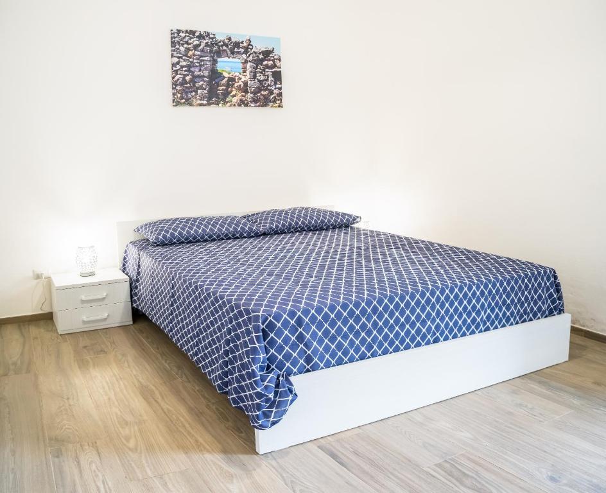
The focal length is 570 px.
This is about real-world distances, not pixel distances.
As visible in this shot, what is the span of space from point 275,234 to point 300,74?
4.35ft

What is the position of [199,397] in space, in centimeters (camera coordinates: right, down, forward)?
(-44, 64, 240)

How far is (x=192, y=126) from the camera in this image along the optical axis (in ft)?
12.9

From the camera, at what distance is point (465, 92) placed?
388 cm

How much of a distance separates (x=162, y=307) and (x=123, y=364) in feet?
1.11

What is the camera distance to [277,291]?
7.38ft

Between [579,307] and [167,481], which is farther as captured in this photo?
[579,307]

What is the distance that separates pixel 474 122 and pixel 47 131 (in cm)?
275

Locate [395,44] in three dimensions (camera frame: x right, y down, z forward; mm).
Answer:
(727, -1594, 4492)

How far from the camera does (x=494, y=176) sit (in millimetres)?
3688

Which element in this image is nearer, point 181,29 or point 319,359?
point 319,359

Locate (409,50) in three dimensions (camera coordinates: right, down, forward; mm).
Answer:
(818, -1509, 4379)

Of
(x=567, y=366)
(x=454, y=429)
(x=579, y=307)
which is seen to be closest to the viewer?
(x=454, y=429)

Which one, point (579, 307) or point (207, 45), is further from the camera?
point (207, 45)

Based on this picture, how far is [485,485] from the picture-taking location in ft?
5.68

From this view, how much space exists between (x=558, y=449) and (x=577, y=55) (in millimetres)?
2181

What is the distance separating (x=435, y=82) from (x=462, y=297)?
7.52 ft

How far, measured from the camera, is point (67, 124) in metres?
3.54

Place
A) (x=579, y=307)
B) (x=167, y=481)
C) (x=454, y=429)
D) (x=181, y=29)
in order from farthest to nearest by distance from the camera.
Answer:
1. (x=181, y=29)
2. (x=579, y=307)
3. (x=454, y=429)
4. (x=167, y=481)

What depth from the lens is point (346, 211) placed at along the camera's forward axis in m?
4.59

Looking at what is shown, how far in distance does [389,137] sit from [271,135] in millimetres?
1013

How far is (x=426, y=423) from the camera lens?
2.14m

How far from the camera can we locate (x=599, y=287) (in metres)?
3.08
